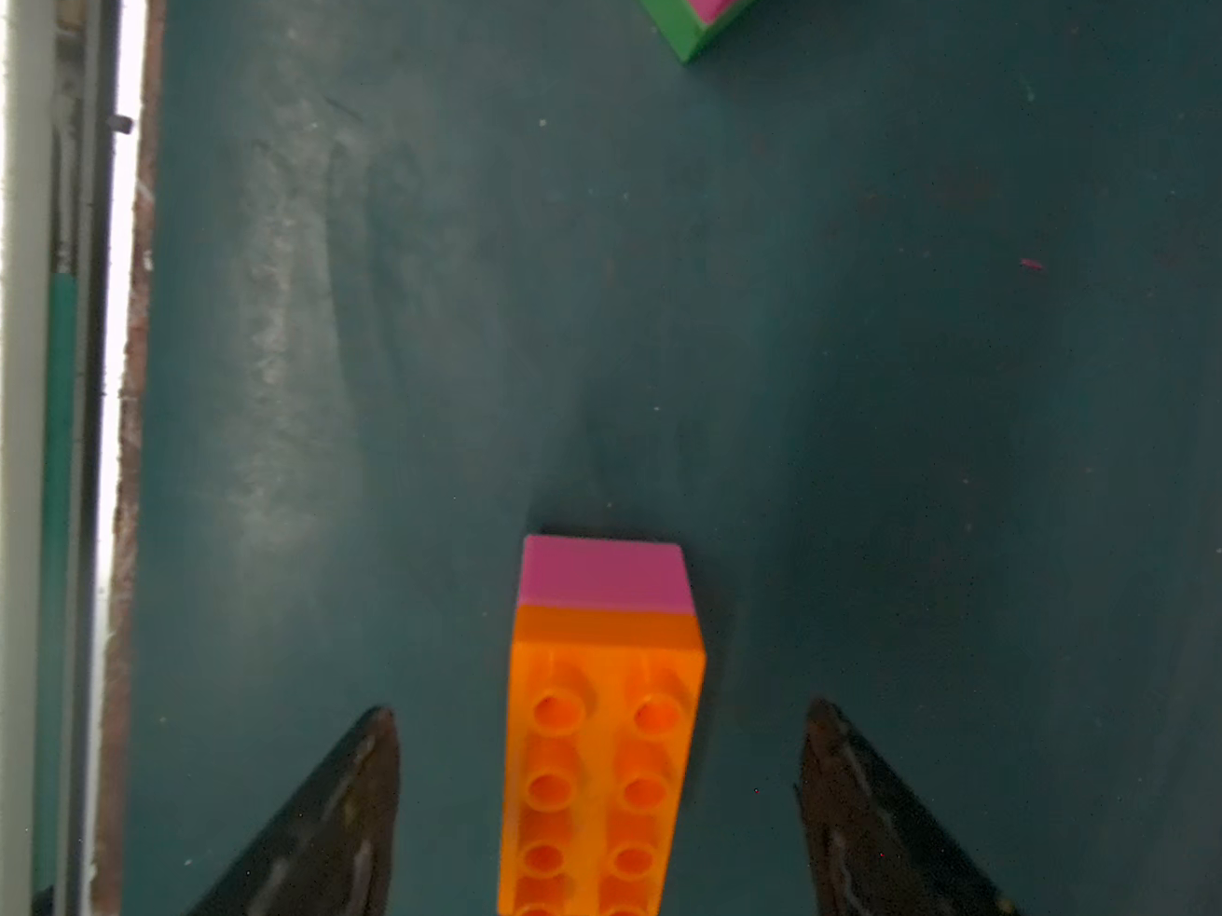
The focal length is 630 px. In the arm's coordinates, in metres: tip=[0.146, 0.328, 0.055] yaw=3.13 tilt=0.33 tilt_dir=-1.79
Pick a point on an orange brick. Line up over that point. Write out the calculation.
Orange brick: pixel (605, 673)
Going straight down, the gripper lands at: (597, 713)
Offset right in the image ≈ 0.001 m
Offset up in the image ≈ 0.006 m
Image right, in the arm's axes = (cos(yaw), sin(yaw)) = (cos(3.13), sin(3.13)) = (-1.000, 0.012)
Image up, in the arm's axes = (-sin(yaw), cos(yaw)) = (-0.012, -1.000)
Move = offset right × image right + offset up × image up = 0.001 × (-1.000, 0.012) + 0.006 × (-0.012, -1.000) = (-0.001, -0.006) m
Target = tip + move = (0.146, 0.328) + (-0.001, -0.006) = (0.145, 0.322) m
Distance to move = √((-0.001)² + (-0.006)²) = 0.006 m
Lined up already (within 0.02 m)? 0.006 < 0.02, so yes
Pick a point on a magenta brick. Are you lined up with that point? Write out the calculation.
Magenta brick: pixel (624, 576)
Going straight down, the gripper lands at: (597, 713)
Offset right in the image ≈ 0.007 m
Offset up in the image ≈ 0.014 m
Image right, in the arm's axes = (cos(yaw), sin(yaw)) = (cos(3.13), sin(3.13)) = (-1.000, 0.012)
Image up, in the arm's axes = (-sin(yaw), cos(yaw)) = (-0.012, -1.000)
Move = offset right × image right + offset up × image up = 0.007 × (-1.000, 0.012) + 0.014 × (-0.012, -1.000) = (-0.007, -0.014) m
Target = tip + move = (0.146, 0.328) + (-0.007, -0.014) = (0.139, 0.314) m
Distance to move = √((-0.007)² + (-0.014)²) = 0.016 m
Lined up (within 0.02 m)? 0.016 < 0.02, so yes
